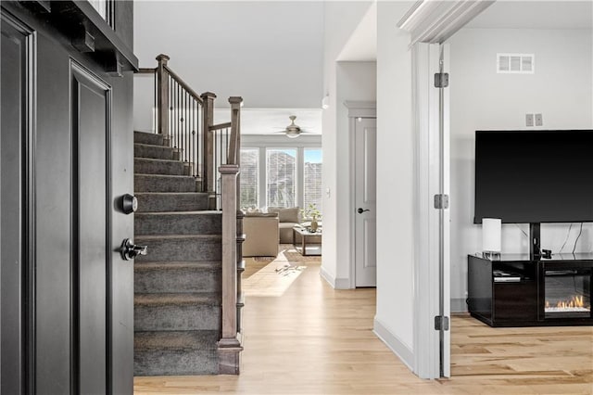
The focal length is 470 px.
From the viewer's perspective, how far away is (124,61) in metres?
1.40

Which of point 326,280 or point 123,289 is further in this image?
point 326,280

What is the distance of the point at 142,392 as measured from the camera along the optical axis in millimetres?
2709

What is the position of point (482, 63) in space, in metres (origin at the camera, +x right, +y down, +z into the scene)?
(1.85, -1.34, 4.69)

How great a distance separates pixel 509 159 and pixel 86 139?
395 centimetres

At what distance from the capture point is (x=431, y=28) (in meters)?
2.78

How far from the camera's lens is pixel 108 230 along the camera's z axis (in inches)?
55.6

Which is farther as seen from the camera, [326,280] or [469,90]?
[326,280]

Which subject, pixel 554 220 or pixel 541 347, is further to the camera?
pixel 554 220

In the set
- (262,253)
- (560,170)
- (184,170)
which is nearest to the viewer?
(560,170)

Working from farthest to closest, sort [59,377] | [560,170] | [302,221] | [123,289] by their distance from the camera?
[302,221], [560,170], [123,289], [59,377]

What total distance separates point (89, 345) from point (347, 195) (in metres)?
4.77

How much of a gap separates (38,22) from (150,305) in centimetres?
263

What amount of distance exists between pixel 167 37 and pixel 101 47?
671 cm

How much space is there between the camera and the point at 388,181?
12.0ft

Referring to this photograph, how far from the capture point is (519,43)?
186 inches

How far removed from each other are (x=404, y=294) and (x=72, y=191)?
255cm

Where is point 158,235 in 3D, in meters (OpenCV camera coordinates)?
(-1.23, 0.34, 4.20)

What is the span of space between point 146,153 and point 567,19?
4582 millimetres

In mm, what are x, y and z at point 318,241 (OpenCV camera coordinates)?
(414, 837, 8930)

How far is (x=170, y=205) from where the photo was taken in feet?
15.8

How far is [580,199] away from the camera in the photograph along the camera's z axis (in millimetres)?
4293

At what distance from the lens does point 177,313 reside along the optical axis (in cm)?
333
